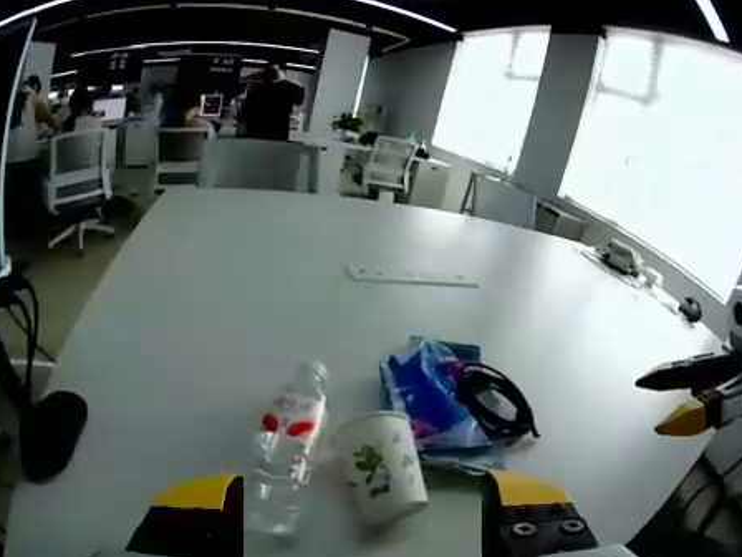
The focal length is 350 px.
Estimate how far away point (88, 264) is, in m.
1.782
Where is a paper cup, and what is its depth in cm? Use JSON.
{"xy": [373, 445], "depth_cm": 25.9}
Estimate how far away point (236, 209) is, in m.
0.826
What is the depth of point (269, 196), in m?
0.982
